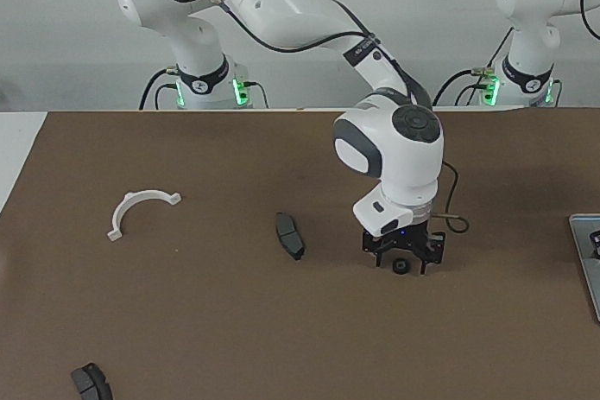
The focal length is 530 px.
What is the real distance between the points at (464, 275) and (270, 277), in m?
0.36
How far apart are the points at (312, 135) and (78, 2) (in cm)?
105.0
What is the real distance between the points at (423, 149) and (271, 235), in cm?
42.9
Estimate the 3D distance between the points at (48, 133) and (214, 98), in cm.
37.4
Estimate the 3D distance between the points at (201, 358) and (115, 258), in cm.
27.5
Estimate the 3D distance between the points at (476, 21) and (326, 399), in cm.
141.0
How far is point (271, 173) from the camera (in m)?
1.13
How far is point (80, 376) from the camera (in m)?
0.86
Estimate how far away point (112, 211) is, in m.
1.05
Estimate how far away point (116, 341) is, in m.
0.90
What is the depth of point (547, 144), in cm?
117.5
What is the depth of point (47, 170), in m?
1.11
